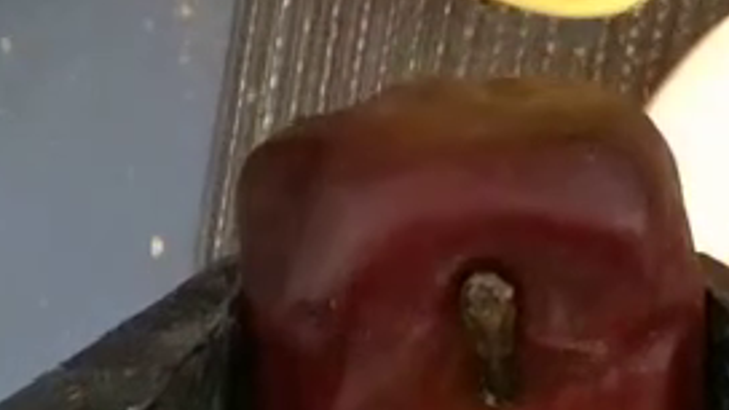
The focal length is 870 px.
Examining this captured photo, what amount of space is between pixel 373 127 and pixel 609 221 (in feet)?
0.082

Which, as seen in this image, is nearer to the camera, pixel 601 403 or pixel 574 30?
pixel 601 403

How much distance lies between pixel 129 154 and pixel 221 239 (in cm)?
3.2

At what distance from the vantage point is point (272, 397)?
86 millimetres

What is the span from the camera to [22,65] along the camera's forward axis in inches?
8.80

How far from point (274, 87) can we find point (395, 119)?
14.2cm

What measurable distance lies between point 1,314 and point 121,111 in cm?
6.2

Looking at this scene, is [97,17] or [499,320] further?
[97,17]

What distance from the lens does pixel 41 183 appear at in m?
0.228

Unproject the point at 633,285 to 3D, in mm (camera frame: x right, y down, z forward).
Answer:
(25, 7, 82)

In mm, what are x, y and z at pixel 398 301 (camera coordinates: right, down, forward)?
(3, 9, 81)

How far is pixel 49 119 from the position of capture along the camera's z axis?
226mm

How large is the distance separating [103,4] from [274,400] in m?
0.164

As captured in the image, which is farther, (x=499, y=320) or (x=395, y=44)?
(x=395, y=44)

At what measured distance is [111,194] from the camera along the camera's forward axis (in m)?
0.228

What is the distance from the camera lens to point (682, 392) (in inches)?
3.34

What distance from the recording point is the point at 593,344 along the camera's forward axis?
0.268 ft

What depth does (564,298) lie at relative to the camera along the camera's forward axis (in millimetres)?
81

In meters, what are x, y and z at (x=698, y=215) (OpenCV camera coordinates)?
(0.088, 0.003, 0.226)

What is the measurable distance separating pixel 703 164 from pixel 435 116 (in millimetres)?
159

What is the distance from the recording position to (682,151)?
22.1cm
